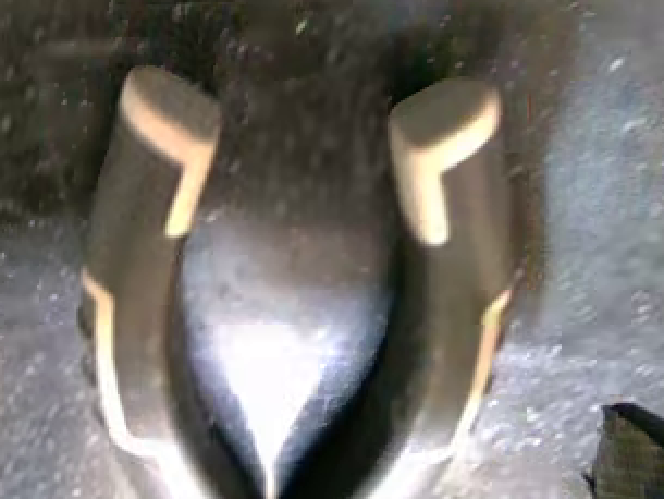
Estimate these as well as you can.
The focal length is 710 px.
**Please tell me the depth of the point at x=327, y=264 as seen from the camera. [millimeters] No need to be exact.**
103 millimeters.

**How far into the scene is the point at x=109, y=345, counting from the camera in millimeters? No need to be exact.**
91 millimeters.

**How far is the point at x=656, y=371 from me, looking through this camera in millimeters? No need to be exact.**
118 millimeters.

**Is the point at x=164, y=330 less than 200 millimeters away from where the picture was taken?**
Yes.

**the camera and the point at x=656, y=107 less than 230 millimeters apart?**
Yes.

**Please determine how far apart the point at x=201, y=192 and the point at x=164, y=330 are. [millimeters] No need to be exact.**
20 millimeters.

